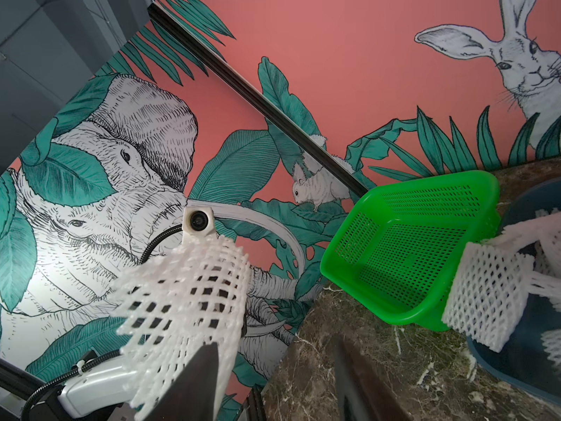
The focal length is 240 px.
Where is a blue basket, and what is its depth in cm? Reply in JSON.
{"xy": [521, 366], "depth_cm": 26.2}
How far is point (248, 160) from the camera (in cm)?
78.4
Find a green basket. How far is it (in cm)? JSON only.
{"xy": [393, 253], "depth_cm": 56.2}
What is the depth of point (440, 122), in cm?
48.9
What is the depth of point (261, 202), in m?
0.790
